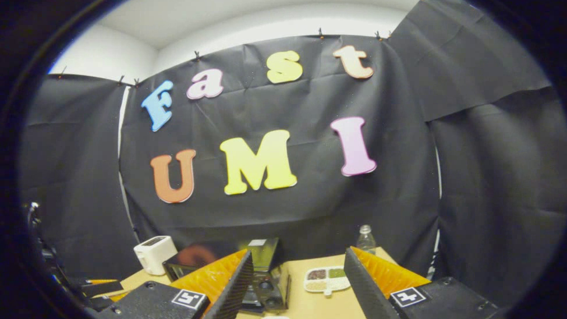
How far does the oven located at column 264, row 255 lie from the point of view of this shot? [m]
Around 0.456m
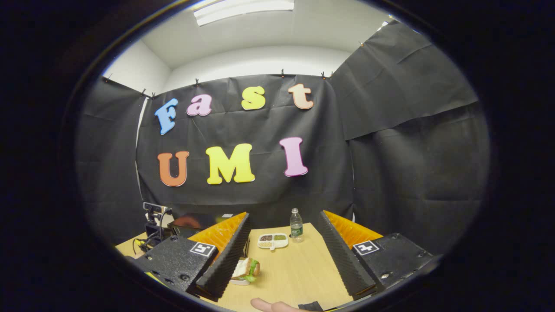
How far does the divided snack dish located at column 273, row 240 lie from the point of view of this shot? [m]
Around 0.627m
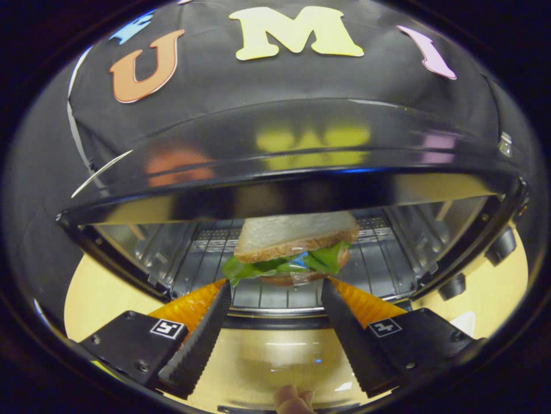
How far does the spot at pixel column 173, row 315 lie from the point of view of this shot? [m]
Around 0.077m
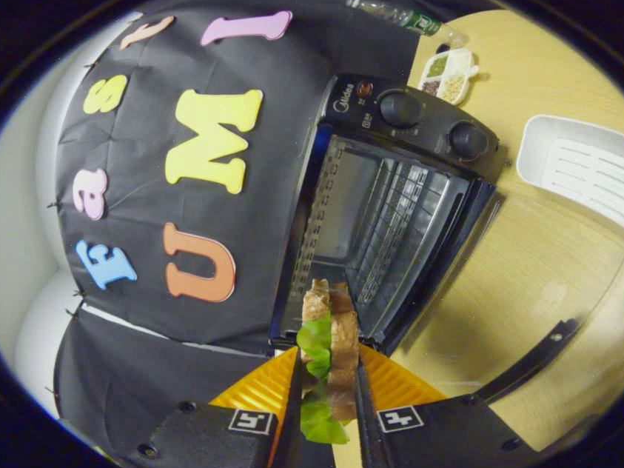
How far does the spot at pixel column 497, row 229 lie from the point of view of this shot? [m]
Around 0.191m
